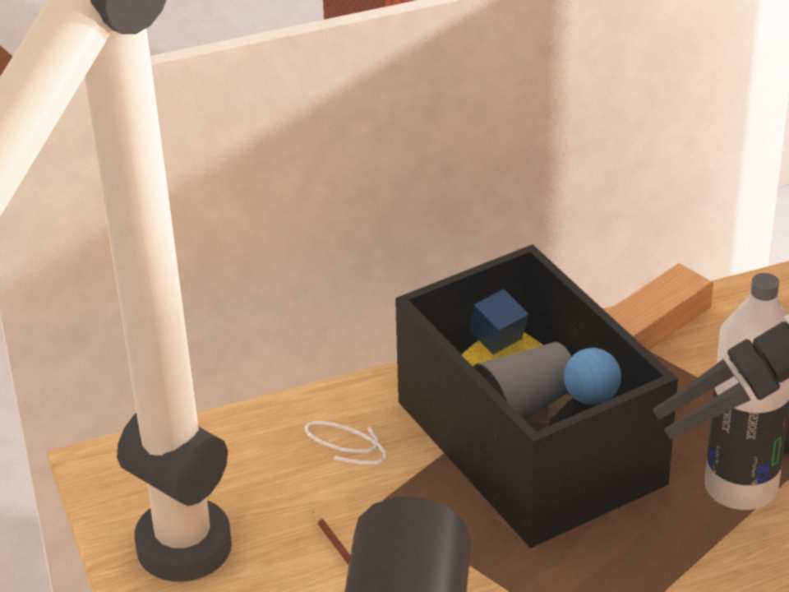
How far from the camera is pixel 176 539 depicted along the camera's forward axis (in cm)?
229.8

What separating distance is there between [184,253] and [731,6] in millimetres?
797

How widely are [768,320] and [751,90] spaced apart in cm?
63.9

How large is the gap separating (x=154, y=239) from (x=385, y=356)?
0.85 metres

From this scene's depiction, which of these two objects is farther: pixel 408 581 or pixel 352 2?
pixel 352 2

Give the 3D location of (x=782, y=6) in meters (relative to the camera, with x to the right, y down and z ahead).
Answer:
(0.522, -0.390, 2.706)

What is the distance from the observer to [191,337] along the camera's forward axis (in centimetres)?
269.0

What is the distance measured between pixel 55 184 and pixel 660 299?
790mm

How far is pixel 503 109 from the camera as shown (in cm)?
264.5

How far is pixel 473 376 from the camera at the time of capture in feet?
7.61

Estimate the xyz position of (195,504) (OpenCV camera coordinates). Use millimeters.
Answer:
(-223, 233, 2249)

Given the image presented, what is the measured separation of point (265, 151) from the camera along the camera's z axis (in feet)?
8.37

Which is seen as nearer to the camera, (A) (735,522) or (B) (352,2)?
(A) (735,522)

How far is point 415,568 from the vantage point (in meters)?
1.74

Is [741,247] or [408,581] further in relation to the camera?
[741,247]

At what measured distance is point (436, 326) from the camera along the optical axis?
8.152ft

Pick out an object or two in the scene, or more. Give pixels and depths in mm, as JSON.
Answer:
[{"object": "bottle", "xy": [749, 425], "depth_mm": 2295}]

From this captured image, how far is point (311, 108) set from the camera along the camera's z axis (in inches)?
99.85
